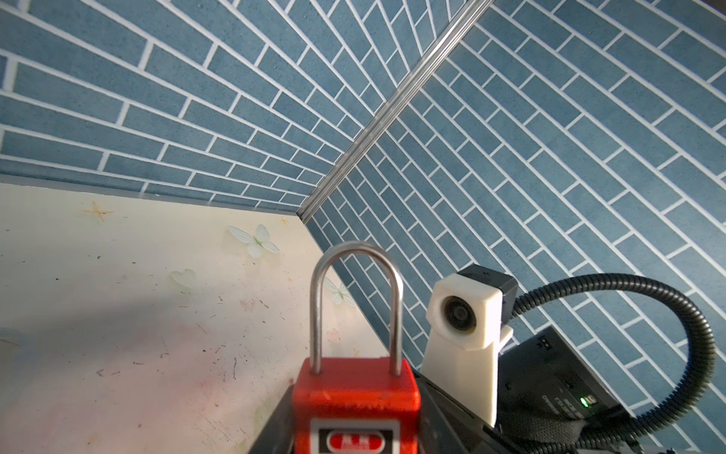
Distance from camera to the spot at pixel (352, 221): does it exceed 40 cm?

yes

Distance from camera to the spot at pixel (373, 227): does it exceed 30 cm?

yes

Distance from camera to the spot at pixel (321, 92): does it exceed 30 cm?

yes

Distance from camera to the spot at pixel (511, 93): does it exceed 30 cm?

yes

